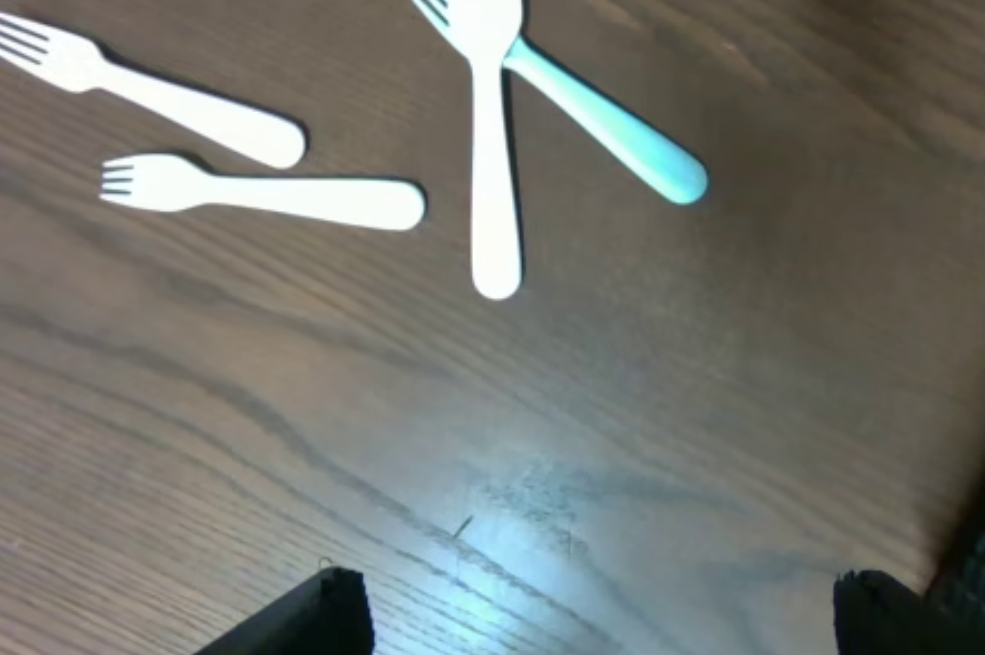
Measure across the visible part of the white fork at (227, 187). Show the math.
Physical span ≈ 16.0 cm
Edges: (102, 177), (424, 204)
Span in the image = √((424 − 102)² + (204 − 177)²) = 323 px
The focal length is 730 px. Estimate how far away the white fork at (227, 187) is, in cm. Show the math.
Distance = focal length × physical span / span in the image = 730 × 16.0 / 323 = 36.2 cm
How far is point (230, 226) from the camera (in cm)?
34.4
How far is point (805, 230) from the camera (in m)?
0.33
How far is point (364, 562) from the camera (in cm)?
34.1
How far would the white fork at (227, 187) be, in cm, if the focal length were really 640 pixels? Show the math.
Distance = focal length × physical span / span in the image = 640 × 16.0 / 323 = 31.7 cm
